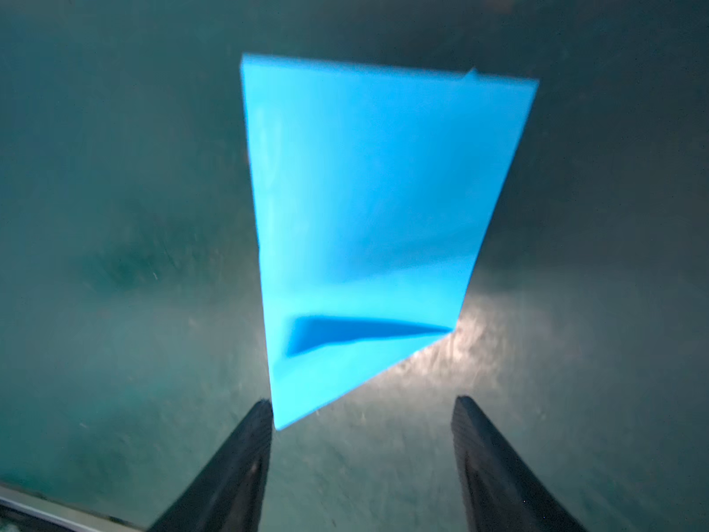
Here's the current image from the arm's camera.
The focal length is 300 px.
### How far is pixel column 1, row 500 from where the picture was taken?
35.2 cm.

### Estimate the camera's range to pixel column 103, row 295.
21.8 cm.

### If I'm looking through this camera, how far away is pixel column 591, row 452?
14.8 cm.

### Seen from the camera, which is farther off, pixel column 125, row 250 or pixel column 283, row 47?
Pixel column 125, row 250.

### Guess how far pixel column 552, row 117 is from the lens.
11.7 cm.

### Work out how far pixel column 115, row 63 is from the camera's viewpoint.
16.5 cm.

